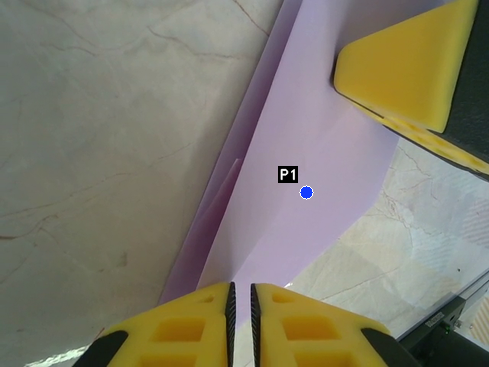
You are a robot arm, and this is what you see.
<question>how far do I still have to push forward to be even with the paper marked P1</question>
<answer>The paper marked P1 is 0.040 metres ahead.</answer>
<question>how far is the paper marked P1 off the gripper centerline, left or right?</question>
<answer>About 0.026 metres right.</answer>
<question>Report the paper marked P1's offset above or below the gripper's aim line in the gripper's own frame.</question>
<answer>I'd say 0.016 metres up.</answer>
